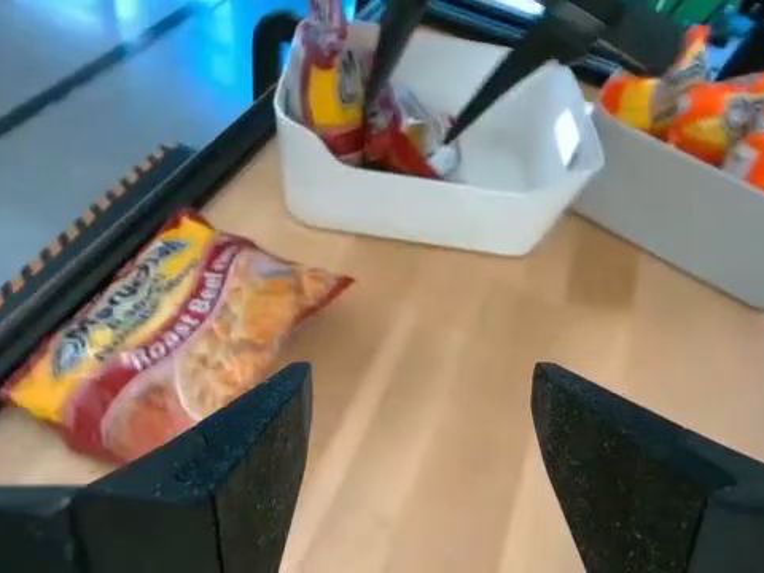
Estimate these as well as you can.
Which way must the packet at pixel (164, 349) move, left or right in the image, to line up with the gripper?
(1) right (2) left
(1) right
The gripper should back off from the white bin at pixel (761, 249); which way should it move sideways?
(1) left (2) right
(1) left
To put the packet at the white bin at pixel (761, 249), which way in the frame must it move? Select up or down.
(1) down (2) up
(2) up
